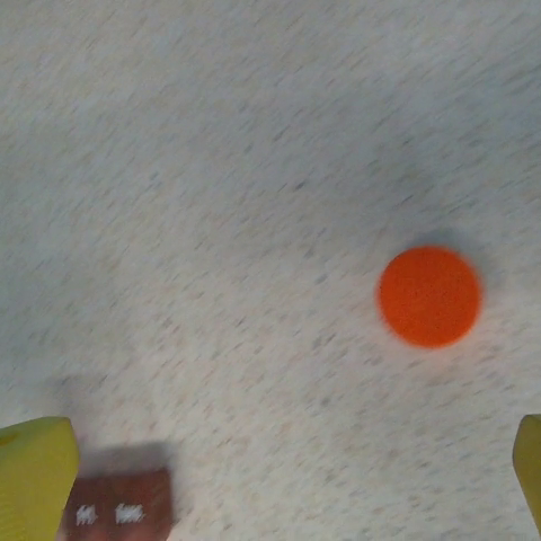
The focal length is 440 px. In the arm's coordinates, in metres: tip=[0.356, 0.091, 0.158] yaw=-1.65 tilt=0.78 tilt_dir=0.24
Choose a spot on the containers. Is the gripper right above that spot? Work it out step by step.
Containers: at (120, 514)
Where the gripper would land: (380, 414)
Offset right in the picture ≈ -0.139 m
Offset up in the picture ≈ -0.052 m
Picture right, in the arm's axes = (cos(yaw), sin(yaw)) = (cos(-1.65), sin(-1.65)) = (-0.079, -0.997)
Picture up, in the arm's axes = (-sin(yaw), cos(yaw)) = (0.997, -0.079)
Move = offset right × picture right + offset up × picture up = -0.139 × (-0.079, -0.997) + (-0.052) × (0.997, -0.079) = (-0.041, 0.143) m
New position = tip + move = (0.356, 0.091) + (-0.041, 0.143) = (0.315, 0.234) m
Distance to move = √((-0.041)² + 0.143²) = 0.149 m
Lined up (within 0.02 m)? 0.149 ≥ 0.02, so no
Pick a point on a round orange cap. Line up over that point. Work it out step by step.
Round orange cap: at (428, 294)
Where the gripper would land: (380, 414)
Offset right in the picture ≈ 0.030 m
Offset up in the picture ≈ 0.057 m
Picture right, in the arm's axes = (cos(yaw), sin(yaw)) = (cos(-1.65), sin(-1.65)) = (-0.079, -0.997)
Picture up, in the arm's axes = (-sin(yaw), cos(yaw)) = (0.997, -0.079)
Move = offset right × picture right + offset up × picture up = 0.030 × (-0.079, -0.997) + 0.057 × (0.997, -0.079) = (0.054, -0.034) m
New position = tip + move = (0.356, 0.091) + (0.054, -0.034) = (0.410, 0.057) m
Distance to move = √(0.054² + (-0.034)²) = 0.064 m
Lined up to begin with (within 0.02 m)? 0.064 ≥ 0.02, so no
